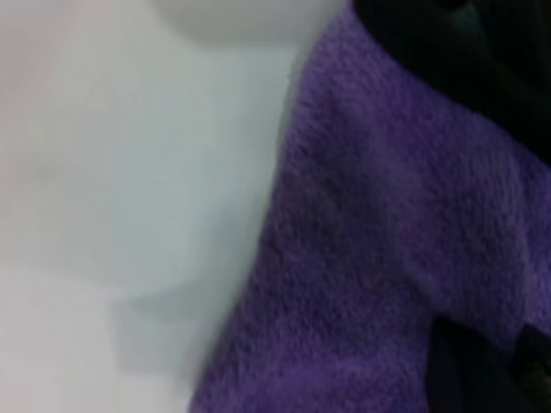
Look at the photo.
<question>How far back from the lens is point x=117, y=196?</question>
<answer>approximately 5.1 in</answer>
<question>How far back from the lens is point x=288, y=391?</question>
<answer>approximately 5.1 in</answer>
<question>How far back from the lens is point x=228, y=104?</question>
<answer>approximately 5.0 in</answer>
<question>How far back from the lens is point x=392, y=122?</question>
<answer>approximately 4.6 in</answer>
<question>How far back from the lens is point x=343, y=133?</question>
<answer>approximately 4.7 in</answer>
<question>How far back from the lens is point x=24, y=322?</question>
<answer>approximately 5.4 in</answer>
